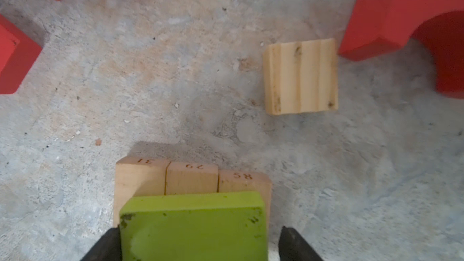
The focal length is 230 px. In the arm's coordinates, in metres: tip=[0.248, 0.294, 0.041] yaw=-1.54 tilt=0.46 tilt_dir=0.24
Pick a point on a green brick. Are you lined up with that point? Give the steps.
Green brick: at (190, 237)
Going straight down, the gripper lands at: (197, 241)
Offset right in the picture ~ -0.003 m
Offset up in the picture ~ 0.003 m
Picture right, in the arm's axes = (cos(yaw), sin(yaw)) = (cos(-1.54), sin(-1.54)) = (0.031, -1.000)
Picture up, in the arm's axes = (-sin(yaw), cos(yaw)) = (1.000, 0.031)
Move = offset right * picture right + offset up * picture up = -0.003 * (0.031, -1.000) + 0.003 * (1.000, 0.031) = (0.003, 0.003) m
New position = tip + move = (0.248, 0.294) + (0.003, 0.003) = (0.251, 0.297) m
Distance to move = sqrt(0.003**2 + 0.003**2) = 0.004 m
Lined up (within 0.02 m)? 0.004 < 0.02, so yes
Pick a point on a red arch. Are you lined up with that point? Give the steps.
Red arch: at (451, 3)
Going straight down, the gripper lands at: (197, 241)
Offset right in the picture ~ 0.093 m
Offset up in the picture ~ 0.088 m
Picture right, in the arm's axes = (cos(yaw), sin(yaw)) = (cos(-1.54), sin(-1.54)) = (0.031, -1.000)
Picture up, in the arm's axes = (-sin(yaw), cos(yaw)) = (1.000, 0.031)
Move = offset right * picture right + offset up * picture up = 0.093 * (0.031, -1.000) + 0.088 * (1.000, 0.031) = (0.091, -0.090) m
New position = tip + move = (0.248, 0.294) + (0.091, -0.090) = (0.339, 0.204) m
Distance to move = sqrt(0.091**2 + (-0.090)**2) = 0.128 m
Lined up (within 0.02 m)? 0.128 >= 0.02, so no
